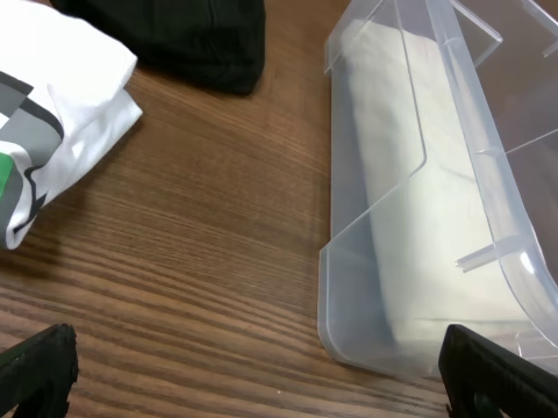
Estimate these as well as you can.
What depth does the camera see the point at <446, 21> at (centimeters)? A rough figure will do. -> 21 cm.
What depth does the camera see the point at <174, 350> at (centimeters)? A rough figure will do. -> 19 cm.
What depth does the camera see the point at <493, 76> at (centimeters)? A rough figure will do. -> 45 cm.
What depth does the camera see the point at <527, 167> at (centimeters)? A rough figure will do. -> 43 cm.
What depth does the camera see the point at <227, 384> at (centimeters)? A rough figure will do. -> 19 cm.
What depth does the camera see the point at <300, 51> at (centimeters)? A rough figure will do. -> 38 cm.
Tell me the distance between the camera and the point at <252, 274>. In centimeters, please. A rough figure will do. -> 23 cm.
what's the real distance the point at <300, 51> to the point at <527, 167>
In centimeters, please. A rough figure will do. -> 28 cm.
